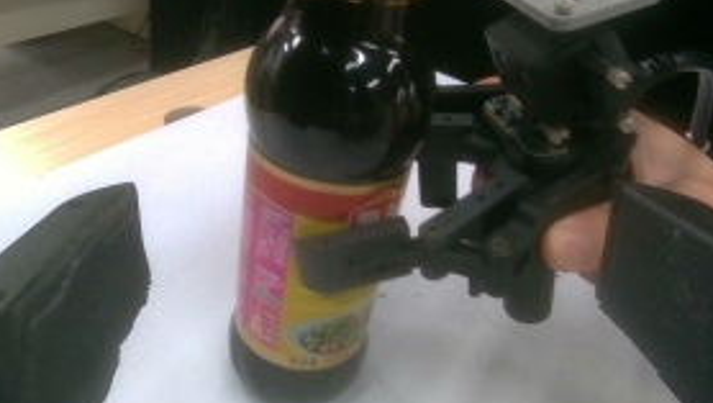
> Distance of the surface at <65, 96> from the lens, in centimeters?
168 centimeters
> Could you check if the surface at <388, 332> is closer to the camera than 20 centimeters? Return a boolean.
false
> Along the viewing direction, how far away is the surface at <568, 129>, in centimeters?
21 centimeters
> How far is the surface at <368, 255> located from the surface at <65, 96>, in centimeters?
179 centimeters
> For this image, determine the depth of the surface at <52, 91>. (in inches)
67 inches
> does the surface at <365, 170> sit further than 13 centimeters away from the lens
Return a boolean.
true
